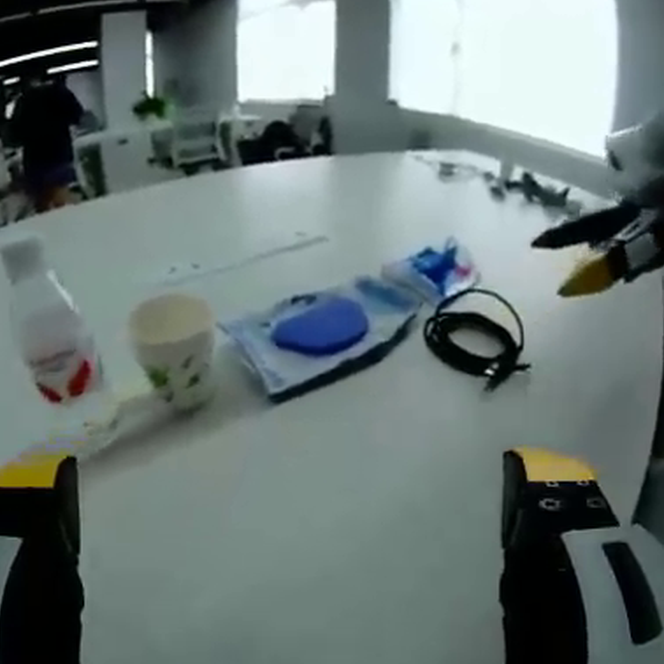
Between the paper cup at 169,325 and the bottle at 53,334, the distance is eleven centimetres.
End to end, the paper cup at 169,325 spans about nine centimetres.
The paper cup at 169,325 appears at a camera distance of thirty centimetres.
